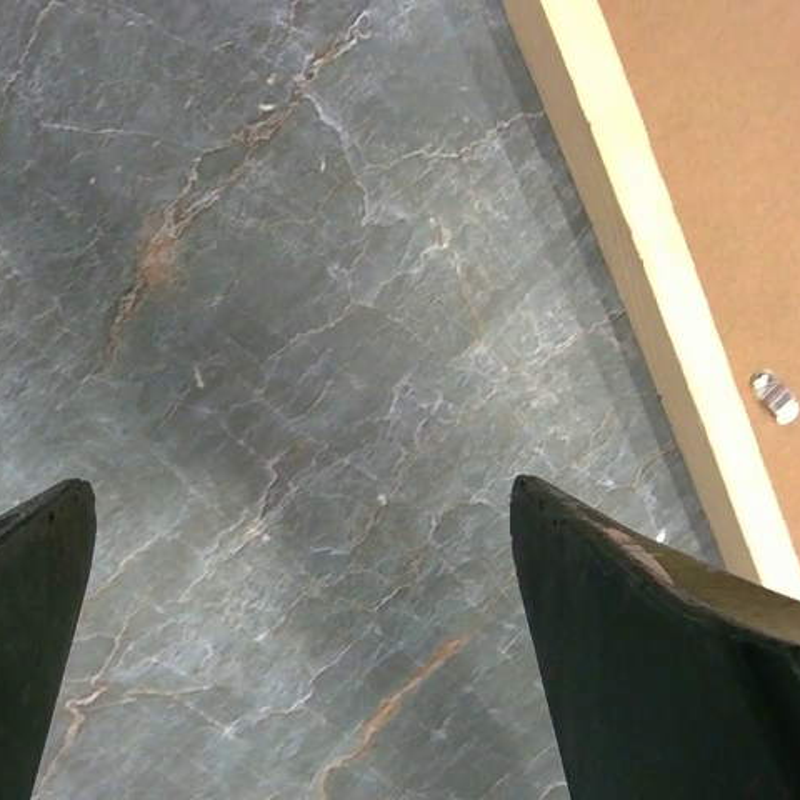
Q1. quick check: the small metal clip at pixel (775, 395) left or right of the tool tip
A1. right

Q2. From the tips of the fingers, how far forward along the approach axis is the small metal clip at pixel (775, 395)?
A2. approx. 2.9in

